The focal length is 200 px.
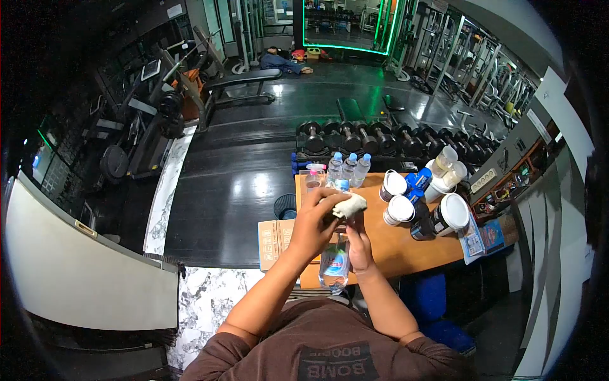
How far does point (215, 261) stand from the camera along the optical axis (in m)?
1.570

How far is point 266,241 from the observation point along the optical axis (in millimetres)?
1304

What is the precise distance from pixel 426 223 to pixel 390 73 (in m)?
3.549

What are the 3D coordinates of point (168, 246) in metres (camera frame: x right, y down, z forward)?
(-1.374, 0.475, 1.610)

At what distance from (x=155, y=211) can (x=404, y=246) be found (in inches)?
97.32

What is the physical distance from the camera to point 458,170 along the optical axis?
2.392 feet

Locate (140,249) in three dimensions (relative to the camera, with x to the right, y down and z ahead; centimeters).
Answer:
(-204.4, 62.2, 176.5)

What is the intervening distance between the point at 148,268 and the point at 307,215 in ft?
5.339

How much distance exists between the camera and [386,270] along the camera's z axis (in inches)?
32.96

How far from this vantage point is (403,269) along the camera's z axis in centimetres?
84.1

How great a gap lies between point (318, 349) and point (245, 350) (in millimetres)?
135

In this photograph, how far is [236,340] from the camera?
0.283 meters

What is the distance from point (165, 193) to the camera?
1.923 meters

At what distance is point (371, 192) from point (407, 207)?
9.14 inches

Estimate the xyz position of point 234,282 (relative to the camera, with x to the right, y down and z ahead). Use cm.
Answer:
(-58.5, 70.2, 149.1)

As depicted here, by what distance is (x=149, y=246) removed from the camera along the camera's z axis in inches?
61.84

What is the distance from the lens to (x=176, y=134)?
2381mm

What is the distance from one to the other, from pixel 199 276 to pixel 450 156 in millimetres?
2020
